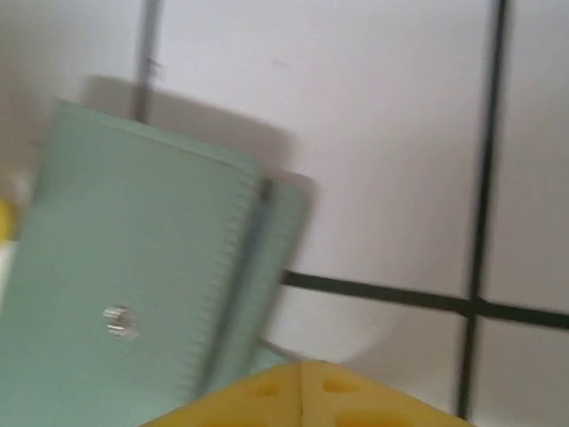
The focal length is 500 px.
<question>What's the distance between the surface at (x=235, y=87) and the surface at (x=567, y=276) in centimeters?</question>
<answer>9.6 centimetres.</answer>
<question>how far behind the surface at (x=395, y=200), depth-wise, is the surface at (x=187, y=122) in centimeters?</question>
<answer>2.3 centimetres.</answer>
<question>Determine whether the surface at (x=567, y=276) is positioned at a distance of less than 20 centimetres from the camera. Answer yes or no.</question>
<answer>Yes.</answer>
<question>What distance is the surface at (x=432, y=146) from the camera at in centimeters?</question>
<answer>11.9 centimetres.</answer>
